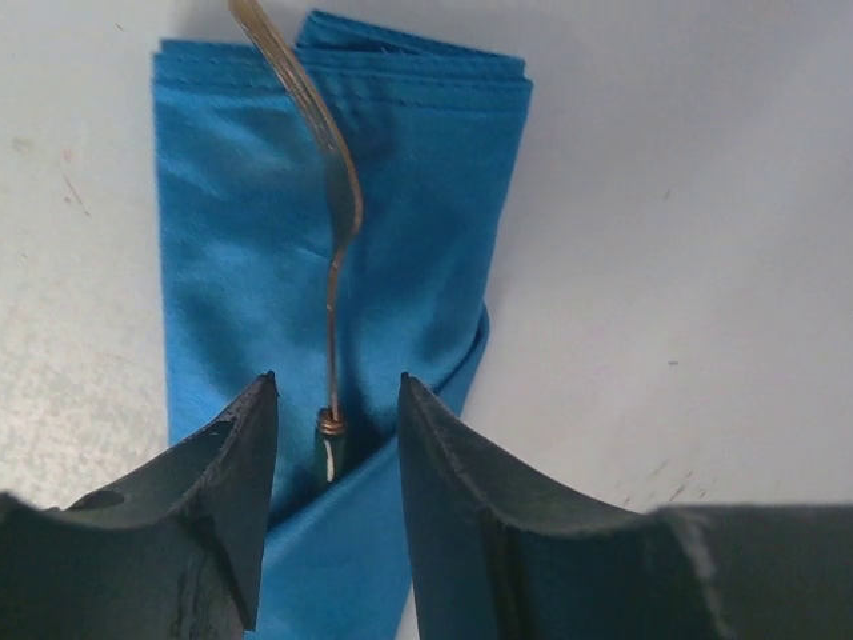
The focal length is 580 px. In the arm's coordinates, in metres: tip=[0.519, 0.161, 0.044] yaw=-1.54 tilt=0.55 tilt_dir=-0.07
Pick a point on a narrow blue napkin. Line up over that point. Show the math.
Narrow blue napkin: pixel (425, 96)
Where the gripper would land: (332, 356)
Error right in the image ≈ 0.023 m
Error up in the image ≈ 0.070 m
Image right, in the arm's axes = (cos(yaw), sin(yaw)) = (cos(-1.54), sin(-1.54)) = (0.031, -1.000)
Image up, in the arm's axes = (-sin(yaw), cos(yaw)) = (1.000, 0.031)
Move = error right × image right + error up × image up = 0.023 × (0.031, -1.000) + 0.070 × (1.000, 0.031) = (0.071, -0.021) m
Goal = tip + move = (0.519, 0.161) + (0.071, -0.021) = (0.590, 0.140) m
Length of the move = √(0.071² + (-0.021)²) = 0.074 m
Lined up before moving (within 0.02 m)? 0.074 ≥ 0.02, so no
